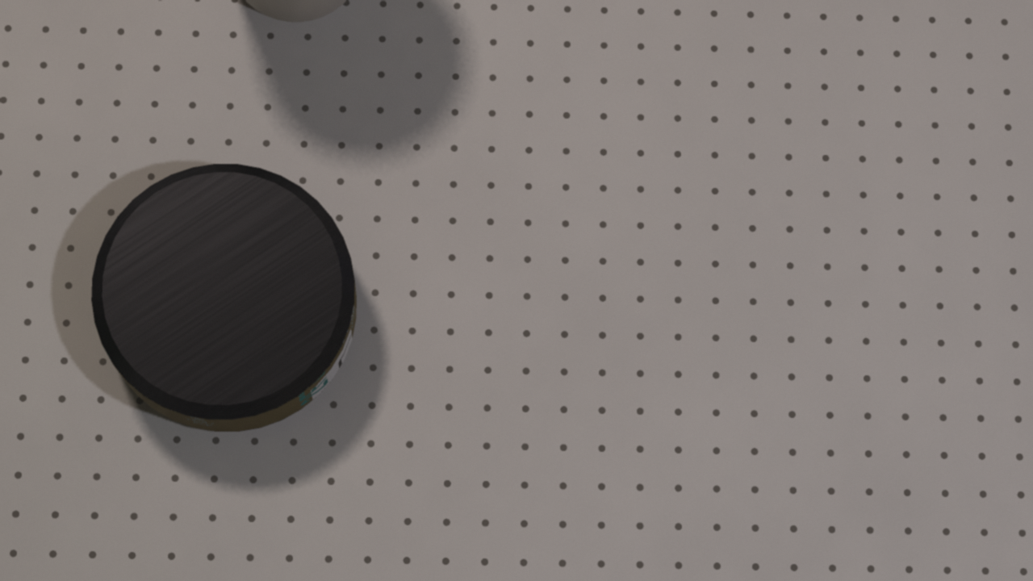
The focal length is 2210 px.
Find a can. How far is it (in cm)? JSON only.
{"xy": [225, 297], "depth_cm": 71.2}
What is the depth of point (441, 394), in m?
0.744
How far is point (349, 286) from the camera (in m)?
0.717
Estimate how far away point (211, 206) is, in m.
0.718
